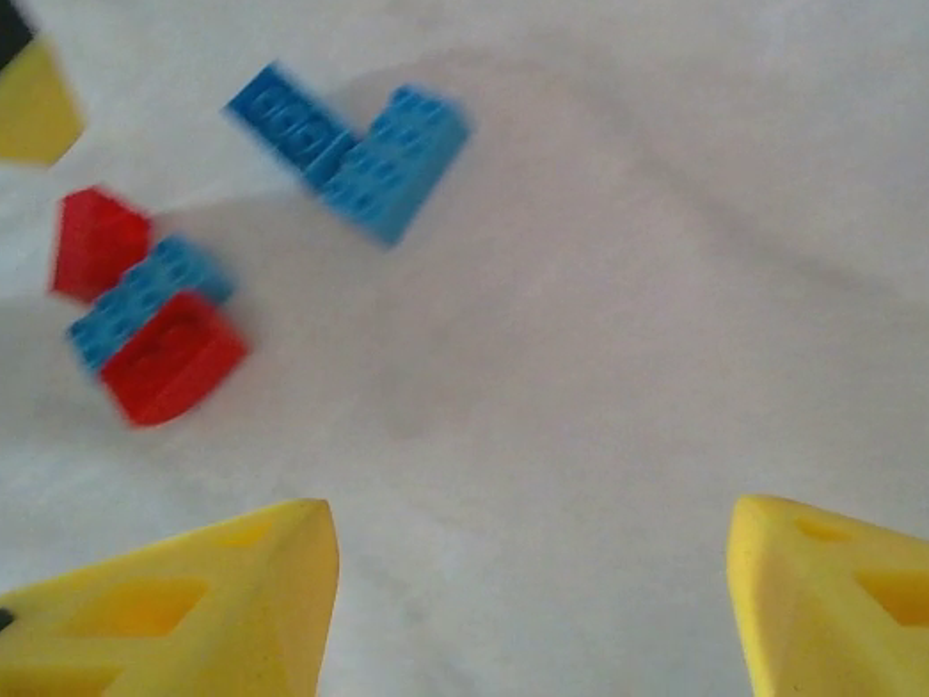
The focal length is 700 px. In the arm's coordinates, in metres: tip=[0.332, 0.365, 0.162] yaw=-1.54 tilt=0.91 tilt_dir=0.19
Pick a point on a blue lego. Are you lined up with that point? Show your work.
Blue lego: at (388, 176)
Spot straight below the gripper: (622, 569)
Offset right in the image ≈ -0.083 m
Offset up in the image ≈ 0.146 m
Image right, in the arm's axes = (cos(yaw), sin(yaw)) = (cos(-1.54), sin(-1.54)) = (0.031, -1.000)
Image up, in the arm's axes = (-sin(yaw), cos(yaw)) = (1.000, 0.031)
Move = offset right · image right + offset up · image up = -0.083 · (0.031, -1.000) + 0.146 · (1.000, 0.031) = (0.143, 0.088) m
Goal = tip + move = (0.332, 0.365) + (0.143, 0.088) = (0.475, 0.453) m
Distance to move = √(0.143² + 0.088²) = 0.168 m
Lined up (within 0.02 m)? 0.168 ≥ 0.02, so no
